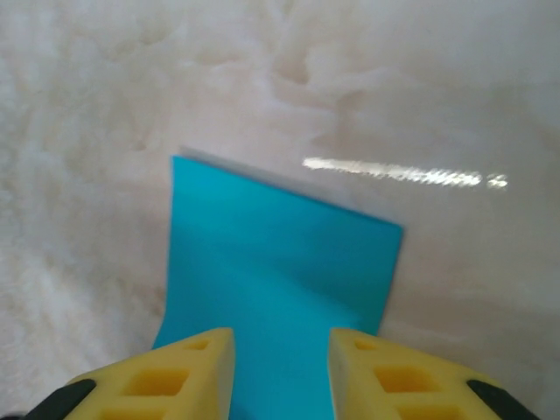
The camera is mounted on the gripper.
Checking: how far is pixel column 189, row 356 from my camera right now? Measure in inches. No need to be exact. Just the number. -> 3
How far is the paper located at column 280, row 255 away from pixel column 531, row 146? Measure in inches. No need to be exact. Just the number. -> 3
Farther one, the paper located at column 280, row 255 or pixel column 514, row 107? -> paper located at column 280, row 255
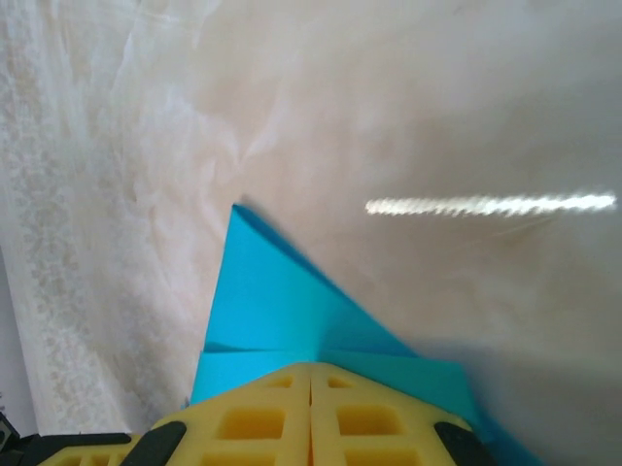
Checking: how far is the paper located at column 273, row 301 from my camera right now? Measure in inches. No need to be exact. Just the number. -> 4
How far is the paper located at column 273, row 301 away from pixel column 331, row 224? Measure in inches. No need to be exact. Just the number. -> 1
Farther one, pixel column 333, row 211 or pixel column 186, row 297? -> pixel column 186, row 297
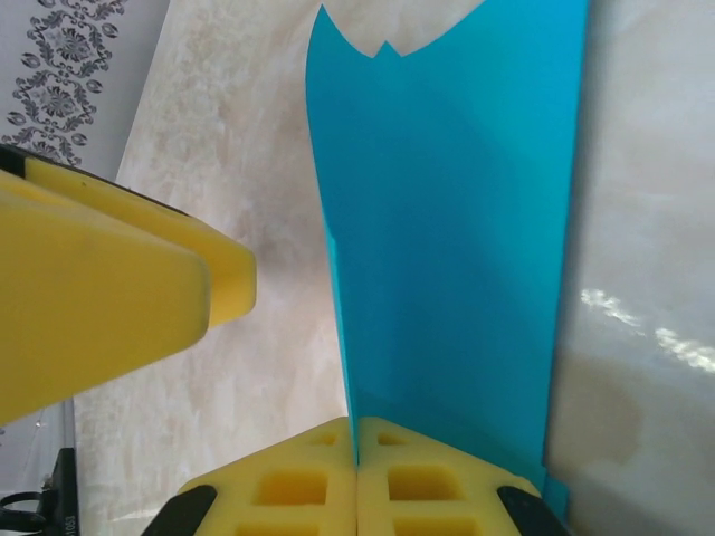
Checking: how far is pixel column 263, row 69 from my camera right now? Measure in inches. No need to be exact. Just the number. -> 8
How far is pixel column 487, row 207 away from pixel column 39, row 350? Measure in inches. No need to be exact. Just the number. -> 3
Farther one, the paper located at column 447, row 247 or pixel column 559, row 392? -> paper located at column 447, row 247
